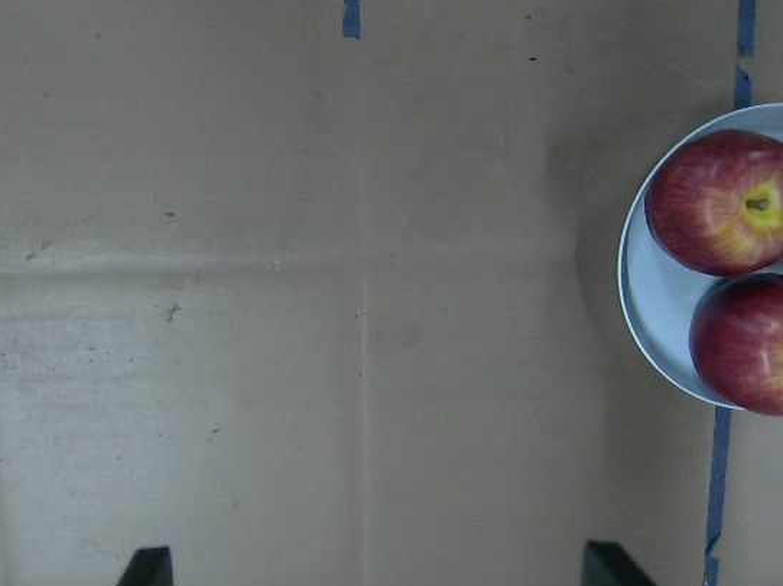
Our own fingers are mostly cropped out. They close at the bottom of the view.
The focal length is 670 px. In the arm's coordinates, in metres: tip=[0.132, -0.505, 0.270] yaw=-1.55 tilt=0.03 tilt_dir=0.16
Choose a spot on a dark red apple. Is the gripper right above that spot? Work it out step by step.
Dark red apple: pixel (714, 202)
Spot straight below the gripper: (347, 378)
Error right in the image ≈ 0.187 m
Error up in the image ≈ 0.099 m
Image right, in the arm's axes = (cos(yaw), sin(yaw)) = (cos(-1.55), sin(-1.55)) = (0.021, -1.000)
Image up, in the arm's axes = (-sin(yaw), cos(yaw)) = (1.000, 0.021)
Move = error right × image right + error up × image up = 0.187 × (0.021, -1.000) + 0.099 × (1.000, 0.021) = (0.103, -0.185) m
Goal = tip + move = (0.132, -0.505) + (0.103, -0.185) = (0.235, -0.690) m
Distance to move = √(0.103² + (-0.185)²) = 0.212 m
Lined up (within 0.02 m)? 0.212 ≥ 0.02, so no
